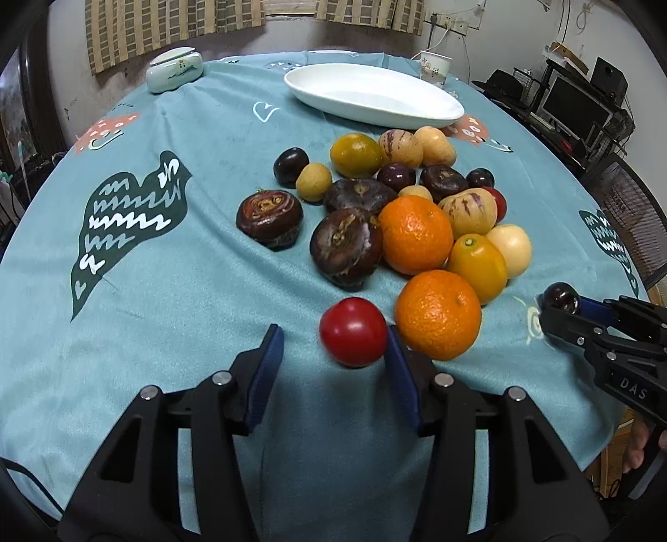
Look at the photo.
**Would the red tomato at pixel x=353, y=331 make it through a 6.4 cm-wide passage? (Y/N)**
Y.

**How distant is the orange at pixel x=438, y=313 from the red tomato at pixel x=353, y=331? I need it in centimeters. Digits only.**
3.8

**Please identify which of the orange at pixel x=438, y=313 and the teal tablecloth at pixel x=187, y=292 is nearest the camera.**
orange

